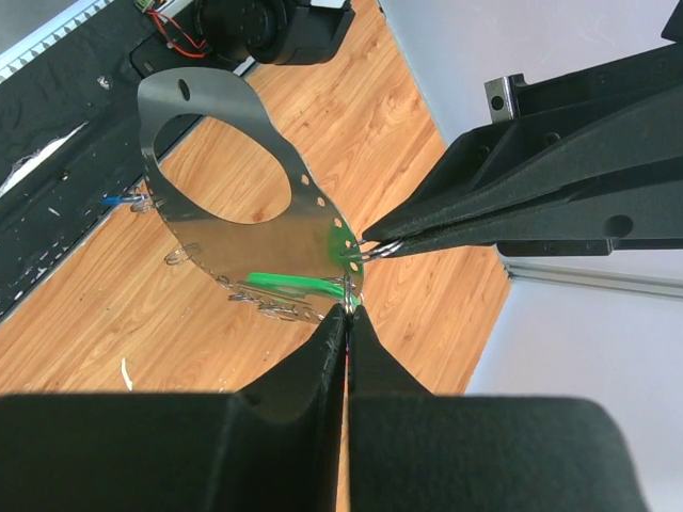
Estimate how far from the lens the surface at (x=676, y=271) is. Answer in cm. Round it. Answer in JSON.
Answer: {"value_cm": 81}
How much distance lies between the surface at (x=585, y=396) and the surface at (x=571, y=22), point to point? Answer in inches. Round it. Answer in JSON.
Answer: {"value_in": 24}
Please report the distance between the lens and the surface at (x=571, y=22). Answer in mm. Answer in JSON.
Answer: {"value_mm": 573}
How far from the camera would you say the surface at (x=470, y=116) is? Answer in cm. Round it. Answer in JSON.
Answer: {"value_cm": 77}
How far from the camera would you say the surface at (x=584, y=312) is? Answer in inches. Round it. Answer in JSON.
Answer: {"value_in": 35}
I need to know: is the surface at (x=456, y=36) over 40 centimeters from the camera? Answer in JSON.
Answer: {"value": true}
